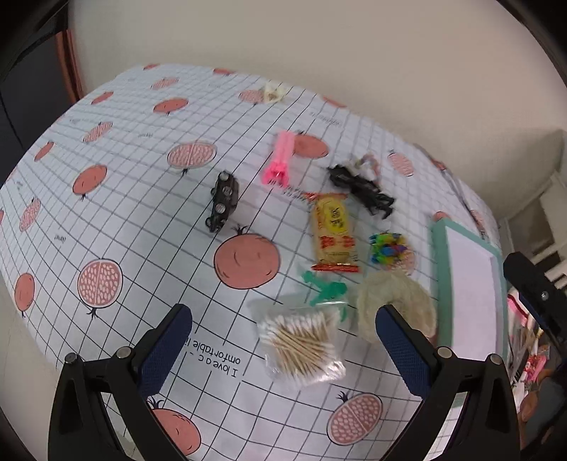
- will need to grip the dark toy car at (223, 202), how wide is it
[centimeters] Number only.
= 3.0
- What's the distance to the pale crumpled wrapper at (273, 92) from the camera position, in centimeters? Number only.
= 37.3
- Can you tell me whether the black toy at (361, 186) or the yellow snack packet at (333, 231) is closer to the camera?
= yellow snack packet
- Find the distance between the teal-rimmed white tray at (437, 255) and the camera. [centimeters] Number only.
= 26.8
- Between the dark toy car at (223, 202) and the pink tube at (280, 159), which is further from where the shot was taken?
= pink tube
